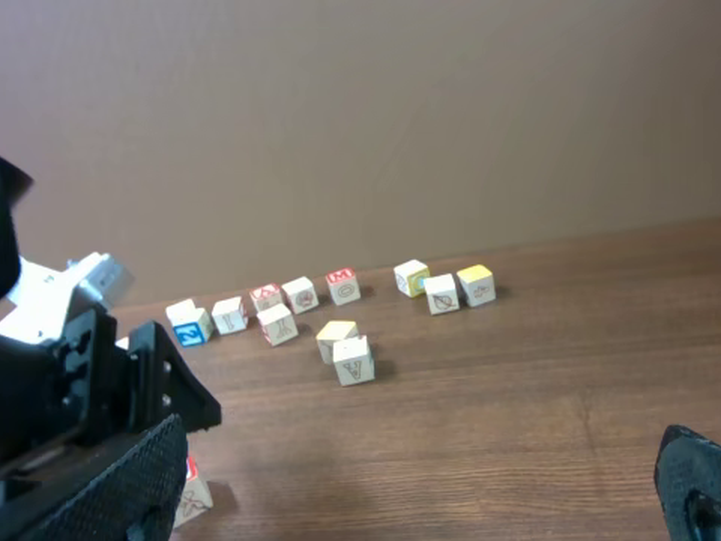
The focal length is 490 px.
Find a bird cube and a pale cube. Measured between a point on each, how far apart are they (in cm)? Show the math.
Bird cube: at (412, 271), depth ≈ 55.3 cm
Pale cube: at (352, 350), depth ≈ 42.6 cm
Offset in the image plane ≈ 8.5 cm
Depth offset = 55.3 − 42.6 = 12.7 cm
Straight-line distance = √(offset in the image plane² + depth offset²) = √(8.5² + 12.7²) = 15.3 cm
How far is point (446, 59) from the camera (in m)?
0.536
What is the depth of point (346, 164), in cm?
59.5
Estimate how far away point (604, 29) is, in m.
0.515
